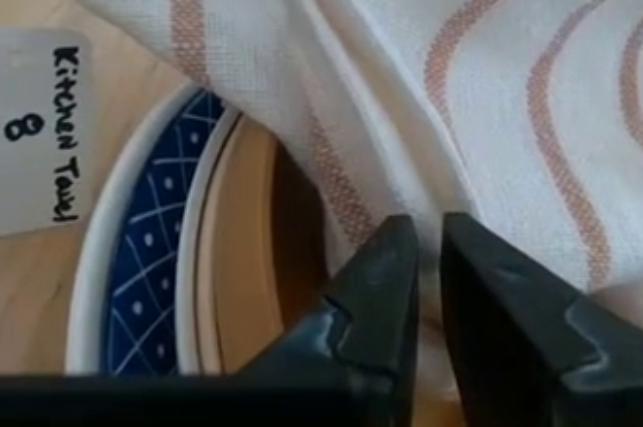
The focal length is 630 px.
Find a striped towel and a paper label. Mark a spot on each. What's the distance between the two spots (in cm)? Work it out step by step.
Striped towel: pixel (531, 47), depth: about 16.0 cm
Paper label: pixel (8, 74), depth: about 14.7 cm
Gap in the image plane: about 12.6 cm
Depth gap = 16.0 - 14.7 = 1.3 cm
Total distance = sqrt(gap in the image plane^2 + depth gap^2) = sqrt(12.6^2 + 1.3^2) = 12.7 cm
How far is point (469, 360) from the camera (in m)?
0.090
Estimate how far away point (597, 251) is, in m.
0.150
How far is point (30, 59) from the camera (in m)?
0.149
